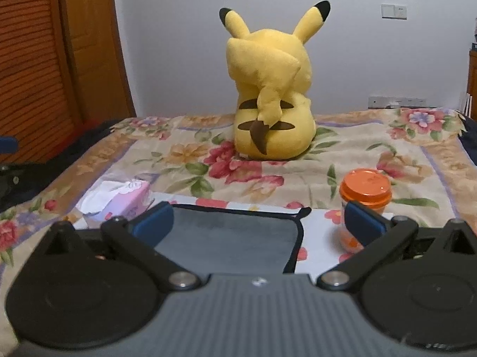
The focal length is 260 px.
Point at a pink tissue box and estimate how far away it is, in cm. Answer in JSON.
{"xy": [124, 198], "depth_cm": 46.7}
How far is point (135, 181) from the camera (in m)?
0.53
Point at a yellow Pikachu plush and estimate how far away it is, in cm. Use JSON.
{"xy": [273, 91], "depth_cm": 60.7}
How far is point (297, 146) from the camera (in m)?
0.68
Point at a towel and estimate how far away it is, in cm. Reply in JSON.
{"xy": [231, 235], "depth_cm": 43.5}
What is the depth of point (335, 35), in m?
1.41
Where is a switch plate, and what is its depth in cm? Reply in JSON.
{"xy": [390, 12], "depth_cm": 126.7}
